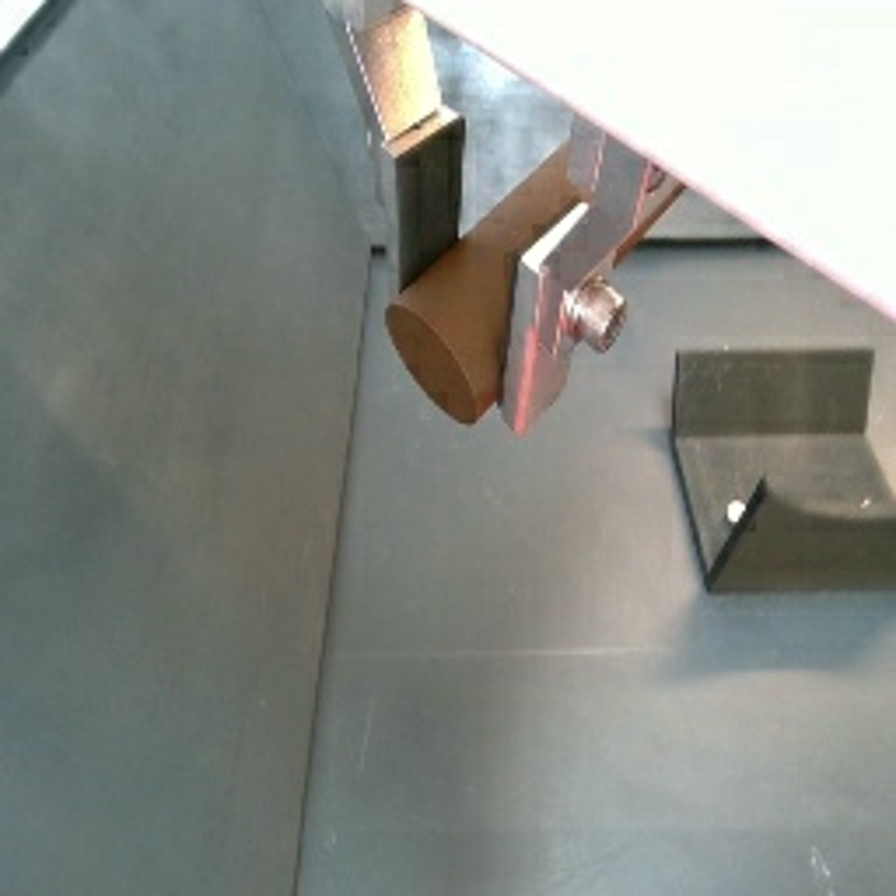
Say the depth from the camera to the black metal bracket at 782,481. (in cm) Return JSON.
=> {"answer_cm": 32.2}
